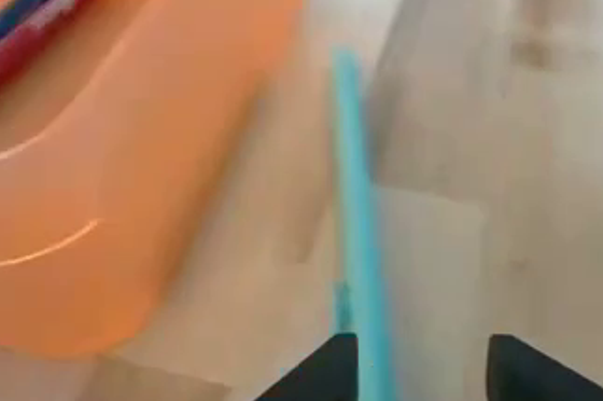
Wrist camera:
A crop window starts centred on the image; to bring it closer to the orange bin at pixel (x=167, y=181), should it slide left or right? left
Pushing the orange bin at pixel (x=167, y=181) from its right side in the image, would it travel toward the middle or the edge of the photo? the edge
